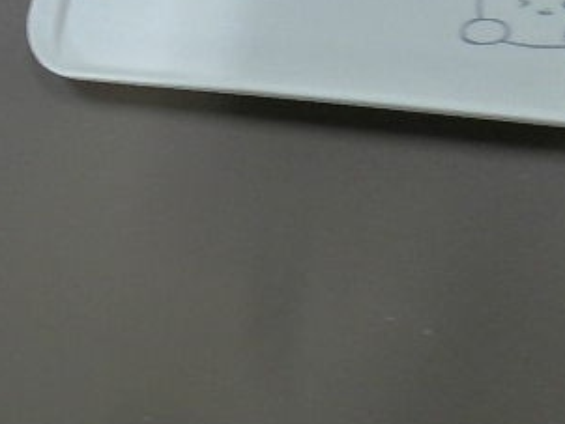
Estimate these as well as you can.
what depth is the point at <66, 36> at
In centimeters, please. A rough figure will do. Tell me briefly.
The point at <66, 36> has a depth from the camera of 45 centimeters.
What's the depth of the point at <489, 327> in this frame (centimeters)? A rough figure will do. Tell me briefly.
The estimated depth of the point at <489, 327> from the camera is 36 centimeters.
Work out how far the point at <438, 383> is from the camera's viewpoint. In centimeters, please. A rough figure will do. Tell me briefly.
The point at <438, 383> lies at roughly 36 centimeters from the camera.
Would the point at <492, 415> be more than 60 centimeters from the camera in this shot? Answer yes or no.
no
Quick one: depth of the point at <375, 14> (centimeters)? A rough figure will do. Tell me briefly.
The point at <375, 14> appears at a camera distance of 40 centimeters.
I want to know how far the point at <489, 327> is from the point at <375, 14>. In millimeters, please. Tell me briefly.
The distance of the point at <489, 327> from the point at <375, 14> is about 148 millimeters.
